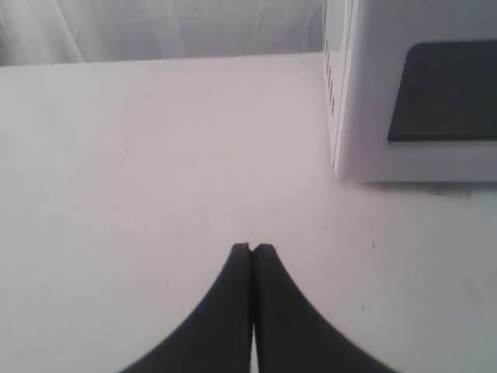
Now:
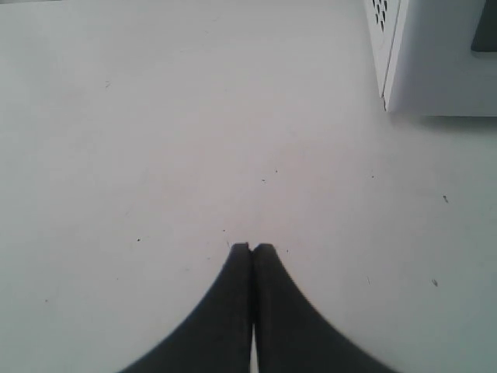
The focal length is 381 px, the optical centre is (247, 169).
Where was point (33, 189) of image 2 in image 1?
[85, 247]
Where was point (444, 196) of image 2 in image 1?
[373, 243]
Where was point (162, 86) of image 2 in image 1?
[170, 155]
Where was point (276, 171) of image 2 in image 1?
[260, 228]
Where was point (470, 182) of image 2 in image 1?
[390, 234]
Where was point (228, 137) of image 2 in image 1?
[224, 200]
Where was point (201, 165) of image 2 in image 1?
[206, 224]
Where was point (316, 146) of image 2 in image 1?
[288, 207]
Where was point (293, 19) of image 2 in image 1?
[269, 90]
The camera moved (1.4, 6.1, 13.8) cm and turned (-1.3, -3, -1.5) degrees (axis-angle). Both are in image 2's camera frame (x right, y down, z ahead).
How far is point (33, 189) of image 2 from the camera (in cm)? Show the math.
In image 1: (85, 247)
Lens distortion: small
Without the rotation = (85, 247) rotated by (1.3, 3, 1.5) degrees = (107, 233)
Parallax in x = 107 − 33 = 74 px
Pixels from centre = 107 − 247 = -140 px
Depth = (focal length × move right − pixels from centre × move ahead) ÷ parallax = (381 × 1.4 − (-140) × 13.8) ÷ 74 = (533.4 − (-1932)) ÷ 74 = 2465.4 ÷ 74 = 33.3 cm
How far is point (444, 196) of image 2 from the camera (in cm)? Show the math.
In image 1: (373, 243)
Lens distortion: small
Without the rotation = (373, 243) rotated by (1.3, 3, 1.5) degrees = (393, 239)
Parallax in x = 393 − 444 = -51 px
Pixels from centre = 393 − 247 = 146 px
Depth = (focal length × move right − pixels from centre × move ahead) ÷ parallax = (381 × 1.4 − 146 × 13.8) ÷ (-51) = (533.4 − 2014.8) ÷ (-51) = -1481.4 ÷ (-51) = 29.0 cm
